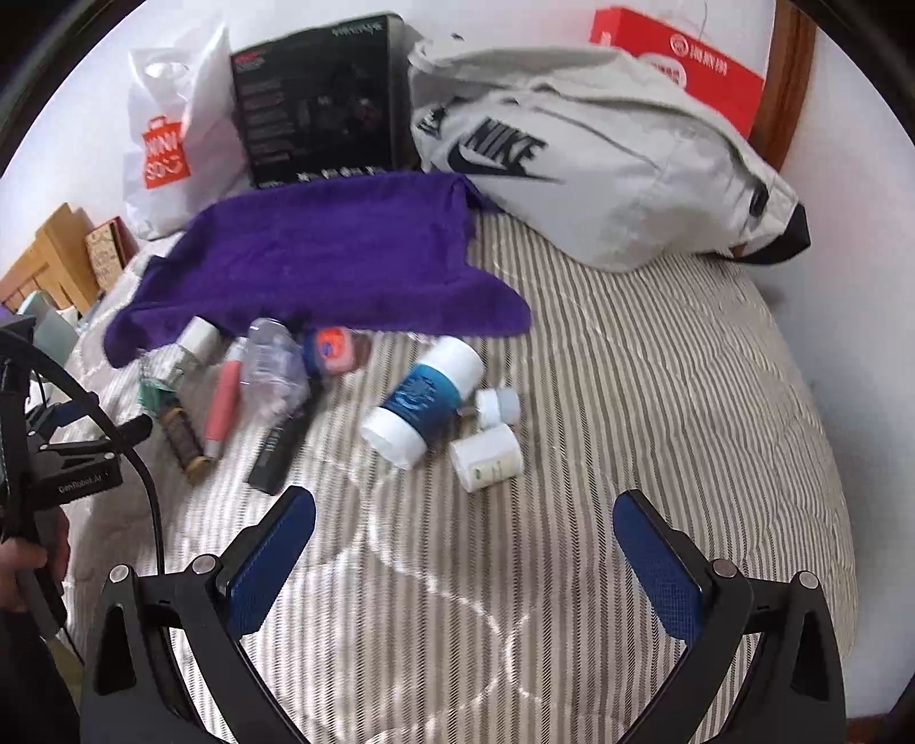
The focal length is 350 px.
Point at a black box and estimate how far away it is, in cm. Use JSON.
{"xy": [322, 104], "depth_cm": 29.6}
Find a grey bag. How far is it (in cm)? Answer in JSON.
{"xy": [579, 141], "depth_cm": 22.8}
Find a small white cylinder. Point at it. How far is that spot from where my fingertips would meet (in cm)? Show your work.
Where the fingertips would meet: at (467, 486), depth ≈ 12.9 cm
Small white cylinder: at (484, 458), depth ≈ 17.3 cm
Forward = object depth - fingertip depth = 17.3 - 12.9 = 4.4 cm
Right of the fingertips ≈ 0.9 cm
Down from the fingertips ≈ -0.2 cm
Total distance = sqrt(forward^2 + right^2 + down^2) = sqrt(4.4^2 + 0.9^2 + (-0.2)^2) = 4.5 cm
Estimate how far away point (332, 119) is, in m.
0.32
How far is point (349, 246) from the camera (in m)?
0.30
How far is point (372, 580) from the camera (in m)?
0.16
